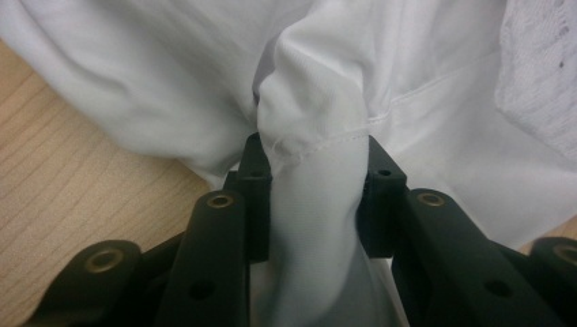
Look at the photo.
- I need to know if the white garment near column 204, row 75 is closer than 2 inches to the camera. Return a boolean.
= false
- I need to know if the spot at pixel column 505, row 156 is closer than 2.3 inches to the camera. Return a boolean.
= false
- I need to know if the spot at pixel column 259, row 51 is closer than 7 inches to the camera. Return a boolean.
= true
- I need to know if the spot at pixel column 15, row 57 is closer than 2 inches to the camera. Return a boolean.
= false
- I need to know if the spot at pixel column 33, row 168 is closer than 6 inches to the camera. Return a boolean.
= true
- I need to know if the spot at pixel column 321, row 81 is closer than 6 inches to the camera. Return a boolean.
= true
